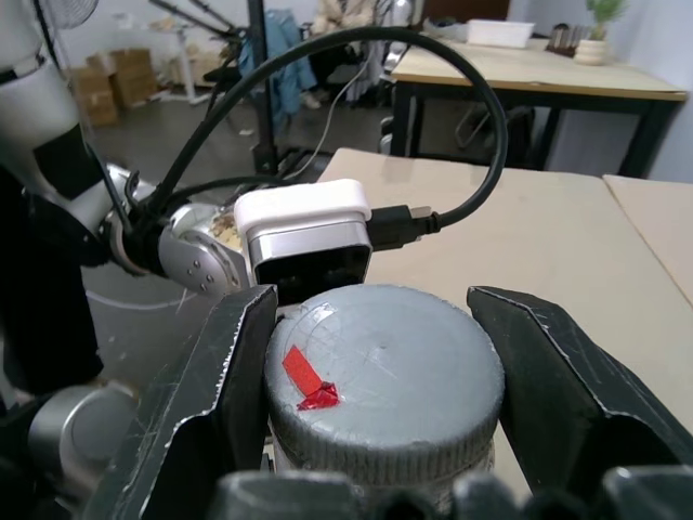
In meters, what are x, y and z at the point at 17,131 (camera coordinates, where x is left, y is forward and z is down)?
(0.186, 0.242, -0.074)

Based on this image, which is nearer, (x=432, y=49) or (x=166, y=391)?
(x=166, y=391)

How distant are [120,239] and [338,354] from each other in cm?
25.7

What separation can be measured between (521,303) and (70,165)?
28.9cm

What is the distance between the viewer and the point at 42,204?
276 millimetres

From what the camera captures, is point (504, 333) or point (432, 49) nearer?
point (504, 333)

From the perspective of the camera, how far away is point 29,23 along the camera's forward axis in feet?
0.762

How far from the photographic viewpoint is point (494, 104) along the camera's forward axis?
17.2cm

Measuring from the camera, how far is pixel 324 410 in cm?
7.1

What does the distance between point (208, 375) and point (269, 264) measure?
2.69 inches

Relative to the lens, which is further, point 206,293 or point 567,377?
point 206,293

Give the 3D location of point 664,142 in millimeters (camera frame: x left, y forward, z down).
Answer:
(-780, 1017, -283)

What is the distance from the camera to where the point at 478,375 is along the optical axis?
7.7 centimetres

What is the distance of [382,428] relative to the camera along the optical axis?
2.68 inches

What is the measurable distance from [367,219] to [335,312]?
0.059 m

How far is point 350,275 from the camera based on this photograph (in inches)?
5.72

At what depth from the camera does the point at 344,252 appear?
0.441ft
